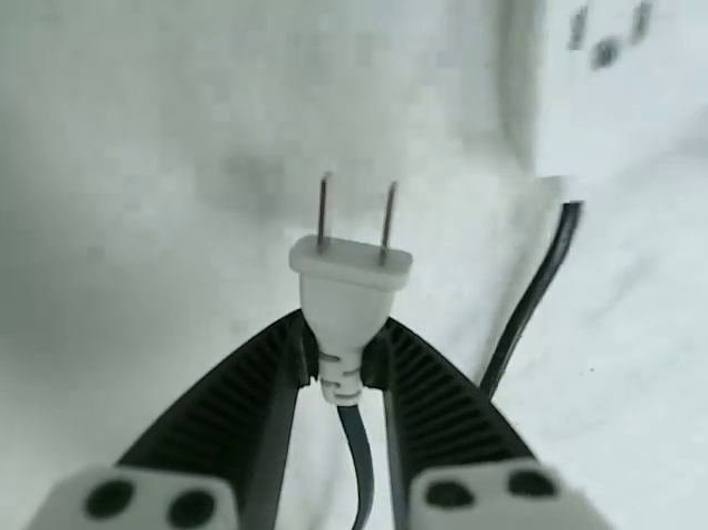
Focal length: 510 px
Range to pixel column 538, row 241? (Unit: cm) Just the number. 14.5
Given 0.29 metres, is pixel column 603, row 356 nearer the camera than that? Yes.
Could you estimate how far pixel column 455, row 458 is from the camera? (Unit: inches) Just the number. 3.3
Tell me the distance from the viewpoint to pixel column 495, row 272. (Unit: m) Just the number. 0.150
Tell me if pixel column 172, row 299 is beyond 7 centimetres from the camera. Yes.
